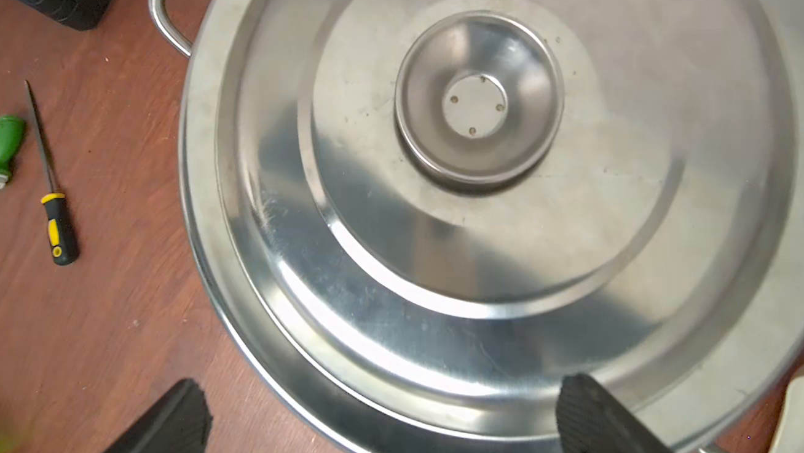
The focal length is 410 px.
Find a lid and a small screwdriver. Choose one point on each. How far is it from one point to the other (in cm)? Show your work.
Lid: pixel (527, 233), depth ≈ 16.1 cm
Small screwdriver: pixel (64, 246), depth ≈ 35.4 cm
Gap across the image ≈ 33.3 cm
Depth gap = 35.4 - 16.1 = 19.3 cm
Distance = √(gap across the image² + depth gap²) = √(33.3² + 19.3²) = 38.5 cm
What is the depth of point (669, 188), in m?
0.156
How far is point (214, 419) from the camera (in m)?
0.333
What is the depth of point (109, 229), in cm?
36.1
